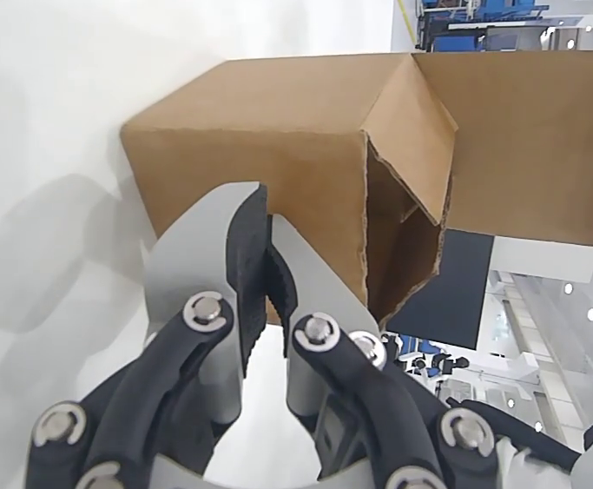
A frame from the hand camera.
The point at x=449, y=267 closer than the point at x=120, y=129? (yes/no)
No

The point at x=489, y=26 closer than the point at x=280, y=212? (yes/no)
No

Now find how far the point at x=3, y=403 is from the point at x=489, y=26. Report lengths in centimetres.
806.1

